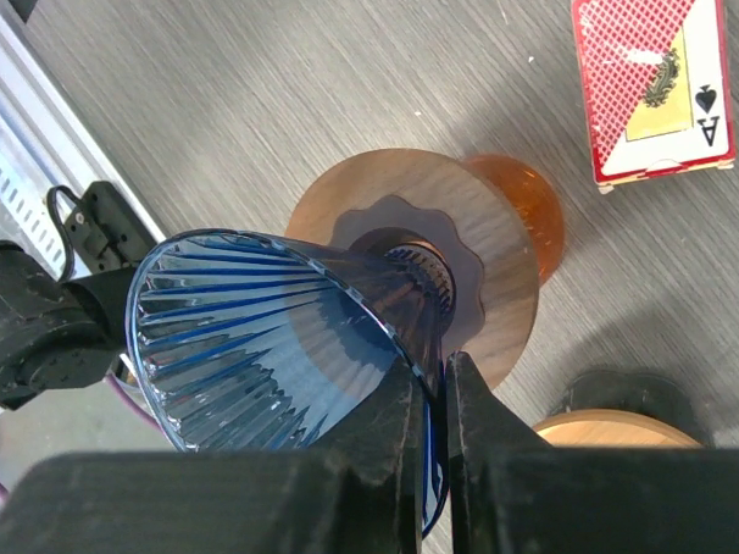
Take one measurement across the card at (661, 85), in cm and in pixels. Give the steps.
Actual size ≈ 6.4 cm
Opposite edges: (584, 95), (725, 77)
Size in the image = √((725 − 584)² + (95 − 77)²) = 142 px
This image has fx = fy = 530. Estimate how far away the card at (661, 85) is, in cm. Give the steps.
Depth = focal length × actual size ÷ size in the image = 530 × 6.4 ÷ 142 = 23.9 cm
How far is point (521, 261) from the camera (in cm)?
17.3
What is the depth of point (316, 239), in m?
0.196
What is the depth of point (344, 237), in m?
0.192
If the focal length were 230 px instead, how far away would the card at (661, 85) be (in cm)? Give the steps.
Depth = focal length × actual size ÷ size in the image = 230 × 6.4 ÷ 142 = 10.4 cm
